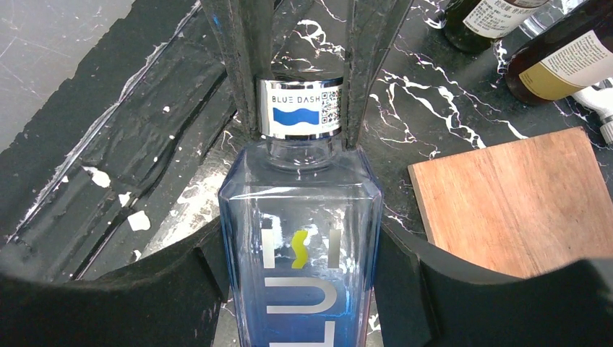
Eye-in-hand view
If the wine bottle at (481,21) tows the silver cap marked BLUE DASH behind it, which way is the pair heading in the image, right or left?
right
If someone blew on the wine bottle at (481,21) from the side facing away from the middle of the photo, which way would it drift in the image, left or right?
left
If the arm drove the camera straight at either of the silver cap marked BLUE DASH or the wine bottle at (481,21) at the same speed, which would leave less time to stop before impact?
the silver cap marked BLUE DASH
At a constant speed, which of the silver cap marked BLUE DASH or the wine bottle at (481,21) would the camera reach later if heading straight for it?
the wine bottle
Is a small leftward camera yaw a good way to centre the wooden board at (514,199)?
no
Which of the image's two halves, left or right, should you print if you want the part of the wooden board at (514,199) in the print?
right
